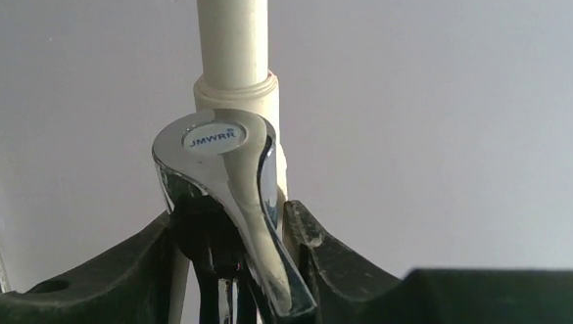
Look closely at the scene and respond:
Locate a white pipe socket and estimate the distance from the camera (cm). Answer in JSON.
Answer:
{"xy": [236, 97], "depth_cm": 16.0}

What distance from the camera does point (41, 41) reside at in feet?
1.702

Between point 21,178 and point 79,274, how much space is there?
604 mm

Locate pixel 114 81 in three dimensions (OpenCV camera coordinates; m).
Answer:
(-0.230, -0.107, 0.550)

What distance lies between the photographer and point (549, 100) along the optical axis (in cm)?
60.4

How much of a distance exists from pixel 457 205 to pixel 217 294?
616 mm

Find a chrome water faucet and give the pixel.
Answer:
(218, 162)

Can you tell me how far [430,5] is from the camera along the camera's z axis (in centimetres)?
55.1

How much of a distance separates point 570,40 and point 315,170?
375 mm

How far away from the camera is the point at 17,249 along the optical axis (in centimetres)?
61.5

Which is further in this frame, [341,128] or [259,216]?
[341,128]

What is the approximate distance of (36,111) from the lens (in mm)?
548

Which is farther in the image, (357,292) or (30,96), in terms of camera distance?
(30,96)

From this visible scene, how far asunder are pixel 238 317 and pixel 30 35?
55.4 cm

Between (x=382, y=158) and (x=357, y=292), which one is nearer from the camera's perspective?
(x=357, y=292)

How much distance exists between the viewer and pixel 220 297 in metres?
0.103

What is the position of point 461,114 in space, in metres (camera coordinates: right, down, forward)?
(0.242, -0.067, 0.605)

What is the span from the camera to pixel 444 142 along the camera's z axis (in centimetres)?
61.8

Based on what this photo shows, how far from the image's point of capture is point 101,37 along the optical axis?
0.528 m
